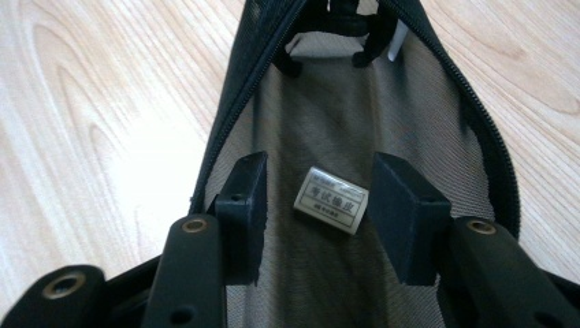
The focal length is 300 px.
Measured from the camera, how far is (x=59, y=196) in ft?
0.552

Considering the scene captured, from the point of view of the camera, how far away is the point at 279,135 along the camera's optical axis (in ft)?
0.545

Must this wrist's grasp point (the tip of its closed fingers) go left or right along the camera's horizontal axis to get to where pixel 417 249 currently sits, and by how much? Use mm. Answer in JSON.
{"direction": "right", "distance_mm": 22}

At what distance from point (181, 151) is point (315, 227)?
8.6 cm

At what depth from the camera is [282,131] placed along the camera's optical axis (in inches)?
6.55

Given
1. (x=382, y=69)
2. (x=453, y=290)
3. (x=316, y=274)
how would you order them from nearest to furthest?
(x=453, y=290) < (x=316, y=274) < (x=382, y=69)

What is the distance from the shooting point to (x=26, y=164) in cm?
17.5

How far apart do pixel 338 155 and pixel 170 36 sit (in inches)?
5.13

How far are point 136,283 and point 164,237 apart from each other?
101 millimetres

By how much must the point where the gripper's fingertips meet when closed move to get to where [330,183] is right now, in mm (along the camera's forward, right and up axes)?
(39, 12, -4)

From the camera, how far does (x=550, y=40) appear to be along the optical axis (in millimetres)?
167

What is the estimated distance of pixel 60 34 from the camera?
0.195m

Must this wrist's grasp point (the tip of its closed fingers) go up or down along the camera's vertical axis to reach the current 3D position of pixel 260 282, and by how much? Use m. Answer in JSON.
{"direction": "down", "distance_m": 0.053}

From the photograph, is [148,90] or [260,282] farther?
[148,90]

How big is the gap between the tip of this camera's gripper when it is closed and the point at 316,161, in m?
0.049

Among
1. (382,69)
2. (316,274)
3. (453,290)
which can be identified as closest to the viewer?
(453,290)

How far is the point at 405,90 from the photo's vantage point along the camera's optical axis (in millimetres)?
160

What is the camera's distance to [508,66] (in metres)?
0.166

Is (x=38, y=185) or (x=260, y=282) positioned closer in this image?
(x=260, y=282)

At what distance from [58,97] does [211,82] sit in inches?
3.85

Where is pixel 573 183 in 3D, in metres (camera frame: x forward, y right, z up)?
(0.148, 0.143, -0.010)

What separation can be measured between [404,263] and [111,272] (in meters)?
0.151

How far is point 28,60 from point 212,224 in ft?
0.695

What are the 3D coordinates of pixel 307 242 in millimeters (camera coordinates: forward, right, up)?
(152, 9, -40)

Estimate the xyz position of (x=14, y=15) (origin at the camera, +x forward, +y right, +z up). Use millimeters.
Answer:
(201, -187, 100)

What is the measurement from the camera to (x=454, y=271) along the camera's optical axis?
0.066 m

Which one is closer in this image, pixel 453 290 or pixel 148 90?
pixel 453 290
